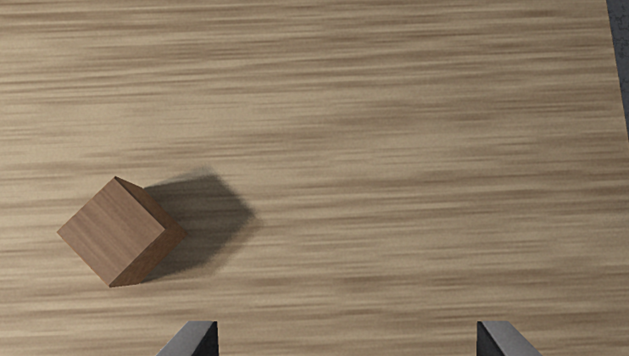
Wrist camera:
distance from camera to the spot at 291,253 = 13.7 in.
the spot at 122,25 camera range = 15.0 in.
nearest pick (the block located at 122,233, the spot at 203,57) = The block located at 122,233.
the spot at 47,290 z distance from camera = 13.5 in.
lens-to-spot at 550,316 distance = 13.3 in.
